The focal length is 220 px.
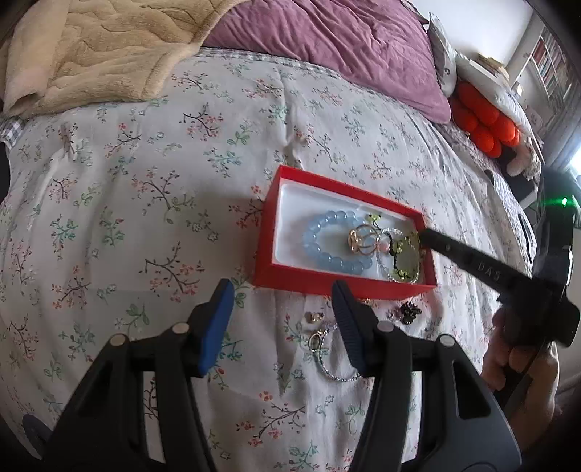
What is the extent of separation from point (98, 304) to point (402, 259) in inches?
11.81

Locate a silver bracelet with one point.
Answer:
(334, 374)

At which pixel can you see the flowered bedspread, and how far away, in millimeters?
(145, 182), 205 millimeters

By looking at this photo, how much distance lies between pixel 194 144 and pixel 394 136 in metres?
0.34

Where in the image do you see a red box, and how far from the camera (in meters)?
(308, 278), 0.167 meters

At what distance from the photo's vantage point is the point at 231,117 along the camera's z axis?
0.27m

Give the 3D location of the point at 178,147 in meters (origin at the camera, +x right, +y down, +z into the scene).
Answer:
(-0.126, -0.100, 0.242)

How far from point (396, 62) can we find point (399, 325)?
669mm

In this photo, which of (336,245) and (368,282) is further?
(336,245)

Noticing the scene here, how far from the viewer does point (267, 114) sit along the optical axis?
0.908 ft

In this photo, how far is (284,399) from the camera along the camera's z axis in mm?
147

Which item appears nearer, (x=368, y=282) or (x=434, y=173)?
(x=368, y=282)

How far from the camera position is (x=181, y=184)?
212mm

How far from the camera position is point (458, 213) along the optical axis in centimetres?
34.8

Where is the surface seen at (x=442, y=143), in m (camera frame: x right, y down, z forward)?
(0.408, -0.217, 0.428)

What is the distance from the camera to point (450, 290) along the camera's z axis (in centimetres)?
25.1

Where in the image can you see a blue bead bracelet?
(327, 240)

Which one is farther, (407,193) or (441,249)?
(407,193)

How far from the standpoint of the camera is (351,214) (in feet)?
0.69

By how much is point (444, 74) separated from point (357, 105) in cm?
58.8

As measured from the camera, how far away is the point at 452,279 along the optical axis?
0.27m
